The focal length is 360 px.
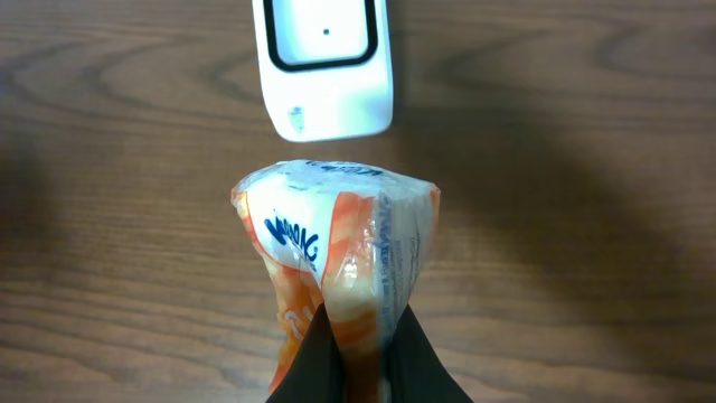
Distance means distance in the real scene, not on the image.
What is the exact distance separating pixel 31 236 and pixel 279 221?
0.313 m

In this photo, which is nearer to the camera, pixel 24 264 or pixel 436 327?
pixel 436 327

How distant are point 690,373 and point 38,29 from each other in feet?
1.973

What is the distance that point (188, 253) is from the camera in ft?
0.915

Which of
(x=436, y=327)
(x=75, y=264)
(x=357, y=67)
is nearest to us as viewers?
(x=357, y=67)

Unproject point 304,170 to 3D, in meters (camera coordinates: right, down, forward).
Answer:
(-0.014, -0.008, 0.100)

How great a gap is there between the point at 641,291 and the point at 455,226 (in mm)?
136

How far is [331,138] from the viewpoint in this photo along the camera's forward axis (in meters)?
0.284

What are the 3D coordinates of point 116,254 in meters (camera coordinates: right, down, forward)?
(-0.186, 0.043, 0.282)

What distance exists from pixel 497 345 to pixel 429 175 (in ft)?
0.432

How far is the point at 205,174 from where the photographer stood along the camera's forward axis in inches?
11.62

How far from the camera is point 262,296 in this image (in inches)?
10.54

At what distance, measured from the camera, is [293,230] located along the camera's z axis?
0.086 metres

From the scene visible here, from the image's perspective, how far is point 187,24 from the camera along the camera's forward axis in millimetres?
335

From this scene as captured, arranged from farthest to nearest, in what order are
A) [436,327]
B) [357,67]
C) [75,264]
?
[75,264] > [436,327] > [357,67]

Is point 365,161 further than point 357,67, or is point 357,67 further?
point 365,161

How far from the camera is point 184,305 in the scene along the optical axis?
0.269 m

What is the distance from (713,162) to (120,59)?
0.501 m

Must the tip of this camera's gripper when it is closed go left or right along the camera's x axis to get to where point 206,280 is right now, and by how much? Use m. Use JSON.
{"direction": "left", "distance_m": 0.112}

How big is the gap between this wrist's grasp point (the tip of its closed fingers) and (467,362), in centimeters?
18.9

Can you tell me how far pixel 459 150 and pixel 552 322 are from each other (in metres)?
0.142

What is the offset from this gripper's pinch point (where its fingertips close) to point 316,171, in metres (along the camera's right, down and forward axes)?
(-0.010, -0.042, 0.003)

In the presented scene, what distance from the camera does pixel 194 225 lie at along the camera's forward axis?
0.285 metres

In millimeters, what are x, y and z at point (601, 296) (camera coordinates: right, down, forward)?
(175, 68, 255)

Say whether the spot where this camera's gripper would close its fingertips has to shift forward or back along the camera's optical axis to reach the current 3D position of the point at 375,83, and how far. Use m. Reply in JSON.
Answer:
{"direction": "forward", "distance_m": 0.138}

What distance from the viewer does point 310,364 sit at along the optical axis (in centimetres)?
6.2
